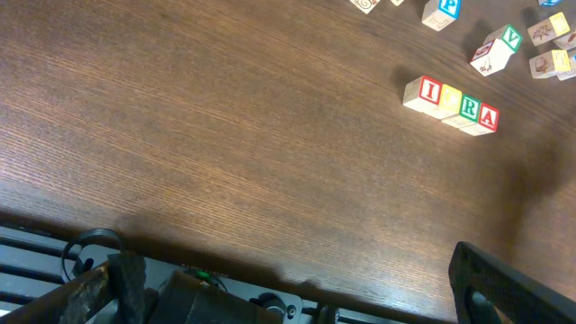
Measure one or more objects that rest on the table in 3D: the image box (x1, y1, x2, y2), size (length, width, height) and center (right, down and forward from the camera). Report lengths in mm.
1. wooden letter block: [403, 76, 442, 112]; [32, 32, 31]; [164, -82, 360] mm
2. wooden letter block: [424, 84, 463, 120]; [34, 29, 31]; [193, -74, 368] mm
3. wooden letter block: [442, 94, 482, 129]; [33, 30, 31]; [221, -63, 375] mm

